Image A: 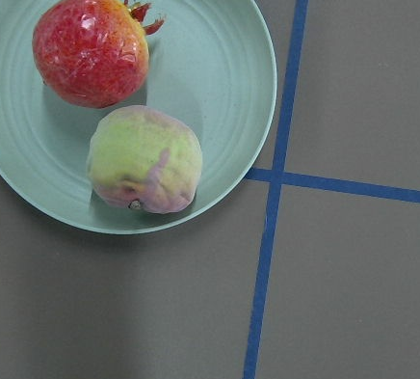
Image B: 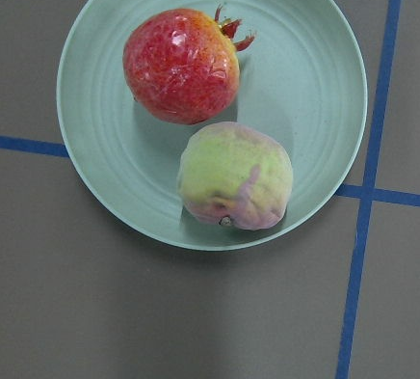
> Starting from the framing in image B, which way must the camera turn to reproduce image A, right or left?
right
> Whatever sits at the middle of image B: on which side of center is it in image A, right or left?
left
